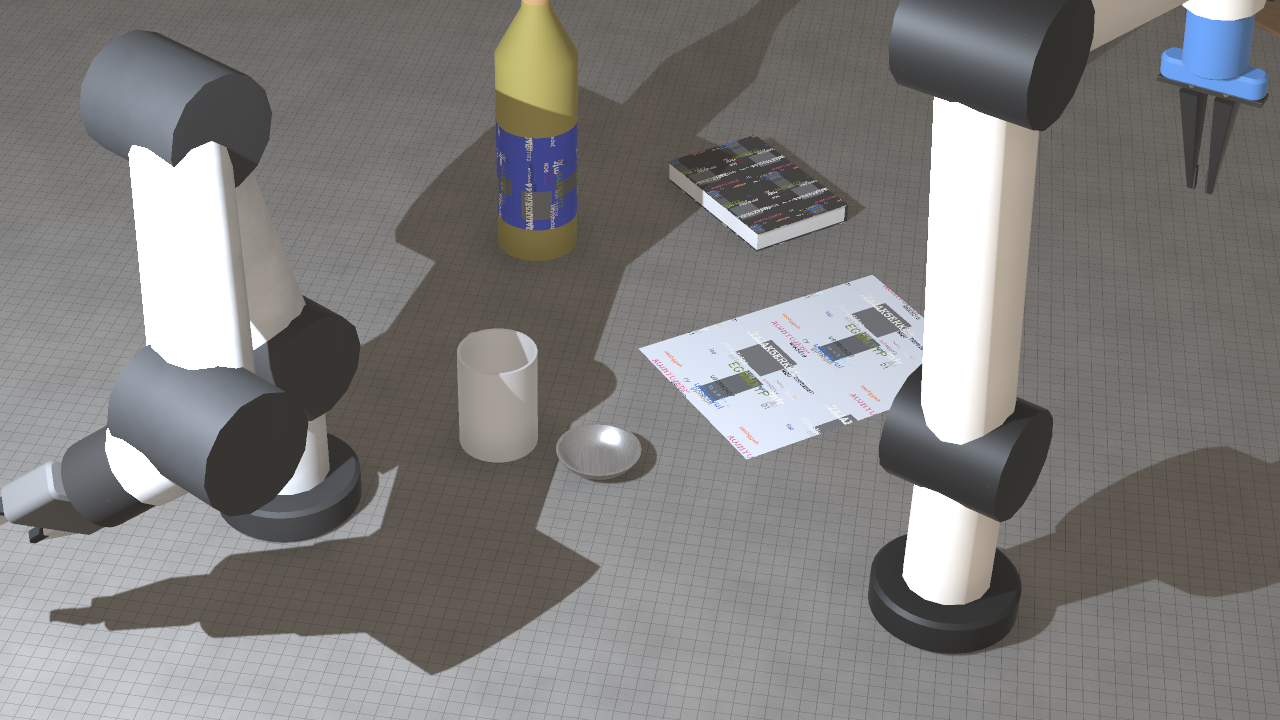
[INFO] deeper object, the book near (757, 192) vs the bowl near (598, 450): The book.
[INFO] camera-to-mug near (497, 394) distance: 6.4 feet.
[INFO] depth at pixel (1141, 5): 5.2 feet.
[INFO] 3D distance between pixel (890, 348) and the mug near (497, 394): 1.5 feet.
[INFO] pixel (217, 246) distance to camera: 5.2 feet.
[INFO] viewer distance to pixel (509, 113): 7.2 feet.
